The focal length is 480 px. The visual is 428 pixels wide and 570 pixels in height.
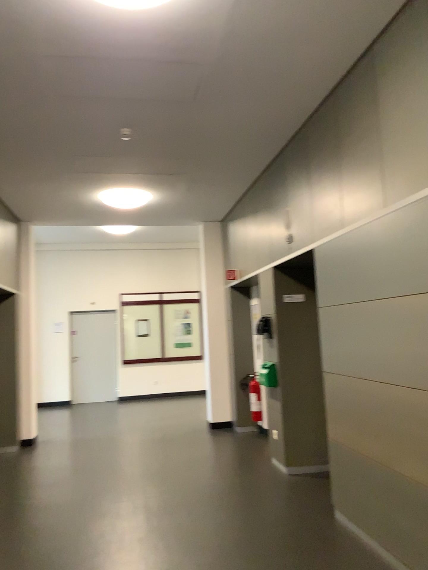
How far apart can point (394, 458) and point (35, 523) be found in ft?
8.98

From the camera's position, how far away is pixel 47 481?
4.65 m

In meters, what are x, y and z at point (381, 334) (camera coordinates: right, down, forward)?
(0.98, 0.30, 2.81)

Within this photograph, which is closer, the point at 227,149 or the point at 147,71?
the point at 147,71

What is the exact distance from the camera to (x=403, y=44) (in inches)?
99.6

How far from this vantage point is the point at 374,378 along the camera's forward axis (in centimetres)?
290

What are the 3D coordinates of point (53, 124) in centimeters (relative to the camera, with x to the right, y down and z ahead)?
(-125, -123, 368)

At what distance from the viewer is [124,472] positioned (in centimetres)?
481

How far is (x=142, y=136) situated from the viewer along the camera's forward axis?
396 cm

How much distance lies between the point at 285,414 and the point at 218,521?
146cm

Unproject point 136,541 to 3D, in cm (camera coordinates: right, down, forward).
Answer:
(-55, 179, 331)

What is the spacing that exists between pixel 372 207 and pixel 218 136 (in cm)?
168

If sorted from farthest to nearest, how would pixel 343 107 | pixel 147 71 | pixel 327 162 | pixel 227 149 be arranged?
pixel 227 149
pixel 327 162
pixel 343 107
pixel 147 71

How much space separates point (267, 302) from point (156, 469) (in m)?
2.04

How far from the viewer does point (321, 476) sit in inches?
176

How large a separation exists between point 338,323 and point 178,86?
1.98m

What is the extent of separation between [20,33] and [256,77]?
1.46 metres

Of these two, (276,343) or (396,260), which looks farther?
(276,343)

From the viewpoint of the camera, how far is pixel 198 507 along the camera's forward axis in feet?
12.6

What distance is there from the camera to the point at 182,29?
8.63 feet

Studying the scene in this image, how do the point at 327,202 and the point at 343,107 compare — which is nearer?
the point at 343,107

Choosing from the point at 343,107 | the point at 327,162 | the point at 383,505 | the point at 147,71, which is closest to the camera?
the point at 383,505

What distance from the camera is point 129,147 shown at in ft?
13.7
